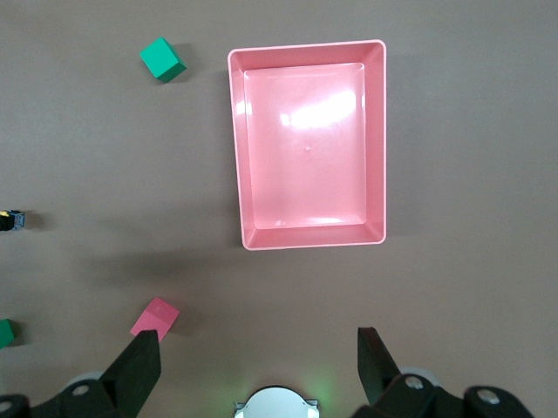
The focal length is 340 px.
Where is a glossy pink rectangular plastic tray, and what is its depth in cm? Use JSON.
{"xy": [309, 102], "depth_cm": 61.6}
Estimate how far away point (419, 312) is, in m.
0.699
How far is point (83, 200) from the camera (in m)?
0.666
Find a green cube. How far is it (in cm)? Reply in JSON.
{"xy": [159, 56], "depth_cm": 56.3}
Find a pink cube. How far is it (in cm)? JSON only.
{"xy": [159, 315], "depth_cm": 66.5}
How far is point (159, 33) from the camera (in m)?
0.600
